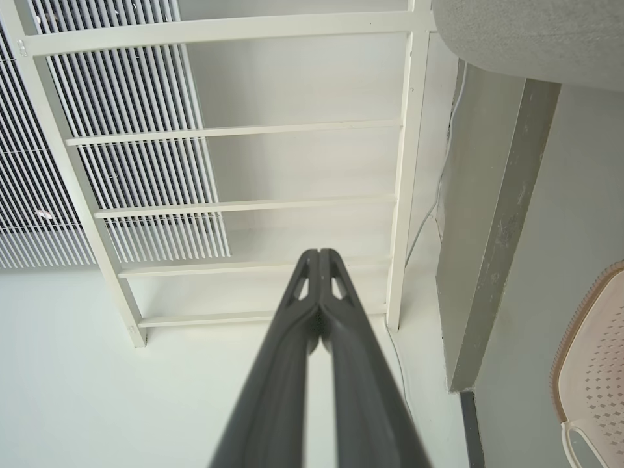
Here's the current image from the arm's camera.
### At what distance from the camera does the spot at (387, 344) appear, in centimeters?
Around 101.5 centimeters.

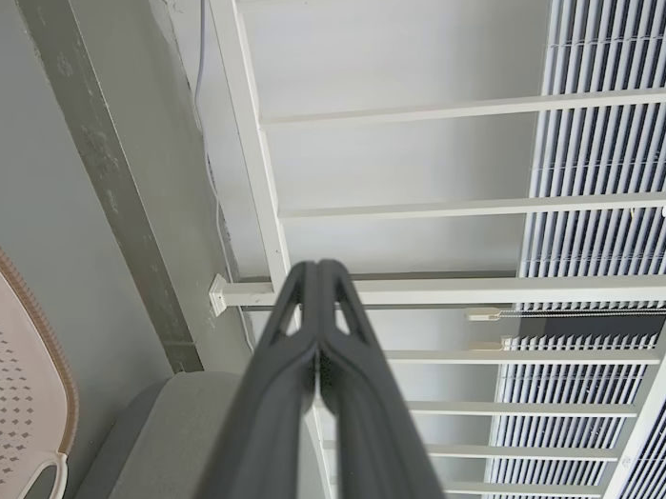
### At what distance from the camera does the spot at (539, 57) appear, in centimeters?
Around 90.9 centimeters.

